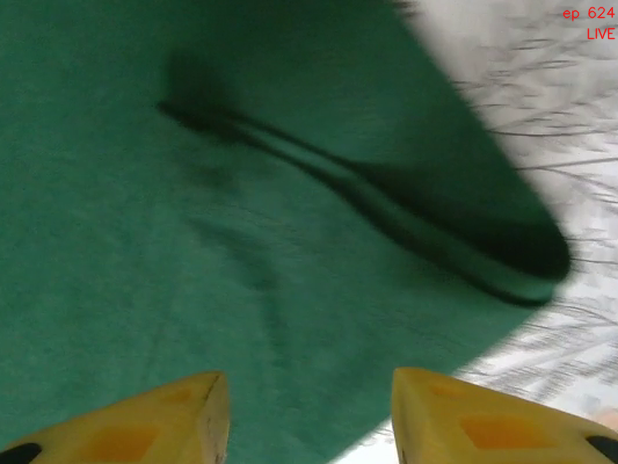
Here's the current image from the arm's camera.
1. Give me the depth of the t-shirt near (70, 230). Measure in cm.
The t-shirt near (70, 230) sits about 14 cm away.
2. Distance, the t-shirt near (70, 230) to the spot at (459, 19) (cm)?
Estimated: 13 cm.
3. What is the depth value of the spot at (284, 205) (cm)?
Depth: 12 cm.
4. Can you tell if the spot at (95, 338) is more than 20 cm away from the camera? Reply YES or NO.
NO
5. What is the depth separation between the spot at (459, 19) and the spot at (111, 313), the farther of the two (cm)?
I'd say 7 cm.
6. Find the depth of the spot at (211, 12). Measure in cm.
Depth: 10 cm.
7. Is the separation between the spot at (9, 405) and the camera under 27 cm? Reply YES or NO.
YES
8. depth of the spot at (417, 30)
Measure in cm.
Around 10 cm.
